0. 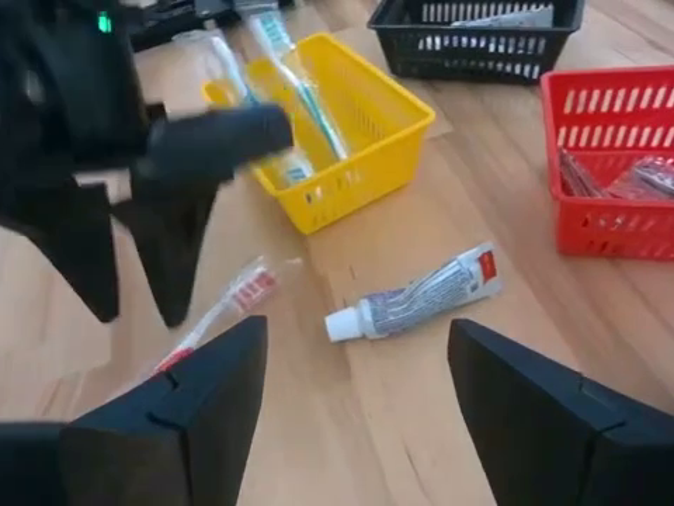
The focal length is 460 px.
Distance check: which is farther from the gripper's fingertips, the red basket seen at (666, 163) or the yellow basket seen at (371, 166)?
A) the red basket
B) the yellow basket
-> A)
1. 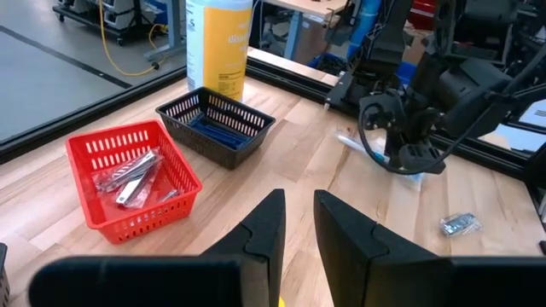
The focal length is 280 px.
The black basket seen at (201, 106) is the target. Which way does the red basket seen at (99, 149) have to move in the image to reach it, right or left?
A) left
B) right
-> B)
